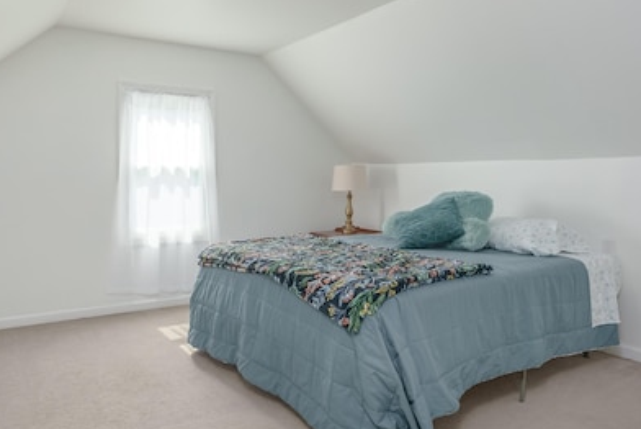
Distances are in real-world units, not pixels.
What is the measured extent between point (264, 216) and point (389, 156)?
1361mm

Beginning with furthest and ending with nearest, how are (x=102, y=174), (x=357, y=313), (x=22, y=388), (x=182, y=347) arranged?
(x=102, y=174)
(x=182, y=347)
(x=22, y=388)
(x=357, y=313)

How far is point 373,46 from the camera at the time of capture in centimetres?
367

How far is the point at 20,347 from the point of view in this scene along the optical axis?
3.09m

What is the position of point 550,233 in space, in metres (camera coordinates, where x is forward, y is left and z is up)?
(3.15, -1.38, -0.10)

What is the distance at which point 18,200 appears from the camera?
3466 millimetres

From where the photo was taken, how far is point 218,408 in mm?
2404

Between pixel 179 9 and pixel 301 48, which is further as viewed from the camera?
pixel 301 48

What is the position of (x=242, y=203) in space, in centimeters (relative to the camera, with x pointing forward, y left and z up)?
(459, 75, 11)

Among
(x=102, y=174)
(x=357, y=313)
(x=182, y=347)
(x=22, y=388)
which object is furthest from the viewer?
(x=102, y=174)

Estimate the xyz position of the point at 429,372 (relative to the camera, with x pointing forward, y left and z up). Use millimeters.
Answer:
(2101, -432, -638)

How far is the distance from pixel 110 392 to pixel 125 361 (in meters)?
0.44

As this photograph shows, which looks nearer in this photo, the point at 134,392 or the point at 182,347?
the point at 134,392

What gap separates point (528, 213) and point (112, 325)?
10.6ft

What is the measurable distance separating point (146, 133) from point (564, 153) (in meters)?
3.17

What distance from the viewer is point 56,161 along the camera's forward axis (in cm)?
361

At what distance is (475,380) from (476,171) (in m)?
2.22

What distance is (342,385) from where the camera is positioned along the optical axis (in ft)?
6.73

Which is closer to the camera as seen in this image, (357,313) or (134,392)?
(357,313)

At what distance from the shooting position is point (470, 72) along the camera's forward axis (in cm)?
341

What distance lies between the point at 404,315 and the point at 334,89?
2.78m

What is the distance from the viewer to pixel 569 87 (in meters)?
3.09

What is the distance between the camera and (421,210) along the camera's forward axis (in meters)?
3.45
